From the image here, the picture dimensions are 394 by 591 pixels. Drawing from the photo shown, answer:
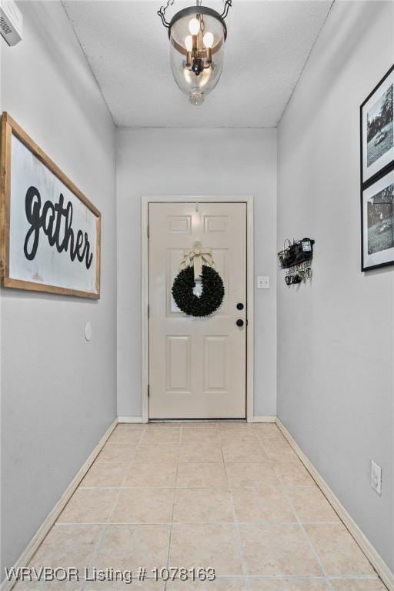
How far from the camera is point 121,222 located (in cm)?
332

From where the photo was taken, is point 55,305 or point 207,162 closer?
point 55,305

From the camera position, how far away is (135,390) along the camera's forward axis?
3.30 m

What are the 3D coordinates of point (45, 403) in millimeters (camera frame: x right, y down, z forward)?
(-705, 504, 1729)

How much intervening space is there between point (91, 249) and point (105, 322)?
0.64 m

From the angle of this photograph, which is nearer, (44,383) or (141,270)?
(44,383)

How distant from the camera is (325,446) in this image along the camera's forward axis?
2.10 metres

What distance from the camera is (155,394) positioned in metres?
3.30

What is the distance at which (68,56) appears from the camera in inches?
82.4

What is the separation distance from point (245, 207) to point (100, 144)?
132 cm

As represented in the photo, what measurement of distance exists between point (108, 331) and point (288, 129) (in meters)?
2.15

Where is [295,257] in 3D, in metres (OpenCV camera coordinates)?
(0.68, -0.26, 2.56)

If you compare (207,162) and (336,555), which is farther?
(207,162)

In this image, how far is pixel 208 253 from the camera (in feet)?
10.7

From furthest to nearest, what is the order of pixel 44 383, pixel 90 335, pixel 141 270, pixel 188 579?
1. pixel 141 270
2. pixel 90 335
3. pixel 44 383
4. pixel 188 579

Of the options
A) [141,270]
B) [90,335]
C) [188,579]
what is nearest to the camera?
[188,579]

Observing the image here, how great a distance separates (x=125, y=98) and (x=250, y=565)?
10.0 ft

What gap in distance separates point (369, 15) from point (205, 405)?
2.85 m

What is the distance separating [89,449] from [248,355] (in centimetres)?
152

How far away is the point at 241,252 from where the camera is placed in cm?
331

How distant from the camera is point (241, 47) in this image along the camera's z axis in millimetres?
2309

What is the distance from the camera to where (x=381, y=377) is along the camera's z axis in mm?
1484

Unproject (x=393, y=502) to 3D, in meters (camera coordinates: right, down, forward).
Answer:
(0.73, 0.77, 1.38)
